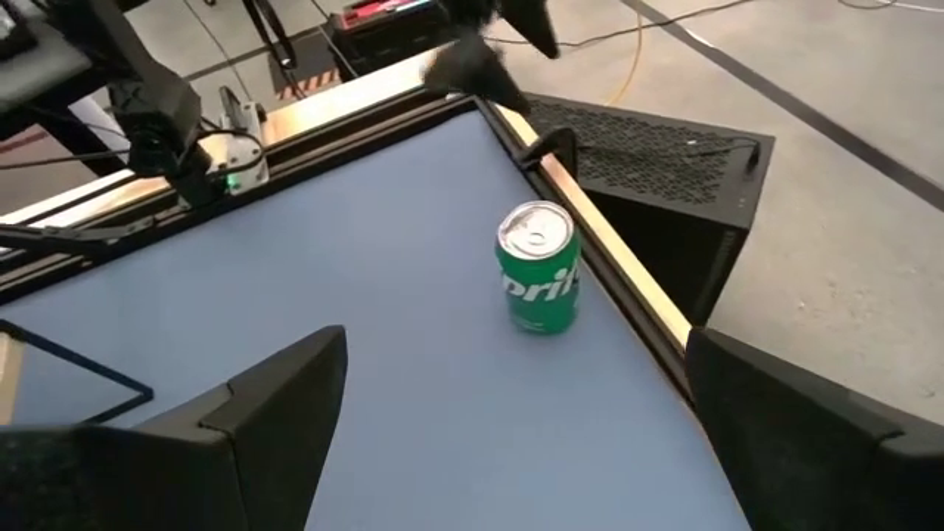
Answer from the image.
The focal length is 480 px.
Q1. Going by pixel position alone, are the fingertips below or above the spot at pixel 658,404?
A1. The fingertips appear above the spot at pixel 658,404 in the 2D image.

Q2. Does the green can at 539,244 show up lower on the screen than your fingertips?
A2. No.

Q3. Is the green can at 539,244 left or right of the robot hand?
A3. Right, as far as I can tell.

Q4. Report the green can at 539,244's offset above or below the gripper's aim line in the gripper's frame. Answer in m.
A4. Go 0.049 meters down.

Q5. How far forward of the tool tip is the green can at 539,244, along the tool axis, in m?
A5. That'd be 0.235 meters.

